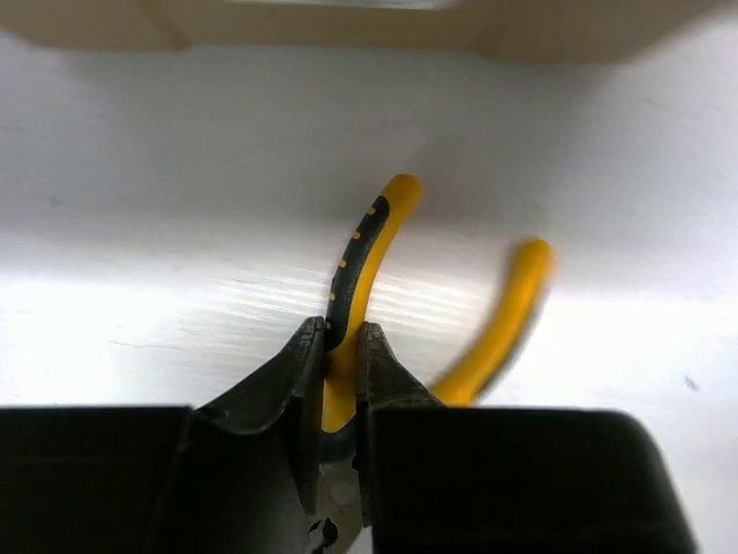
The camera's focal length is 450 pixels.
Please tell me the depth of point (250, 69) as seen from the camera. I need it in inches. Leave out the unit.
6
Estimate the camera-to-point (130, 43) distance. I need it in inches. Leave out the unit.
6
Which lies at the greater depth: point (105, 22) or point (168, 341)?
point (168, 341)
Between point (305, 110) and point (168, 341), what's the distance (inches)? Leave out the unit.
4
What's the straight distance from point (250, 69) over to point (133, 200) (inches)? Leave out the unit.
2
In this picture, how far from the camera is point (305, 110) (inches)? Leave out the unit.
6
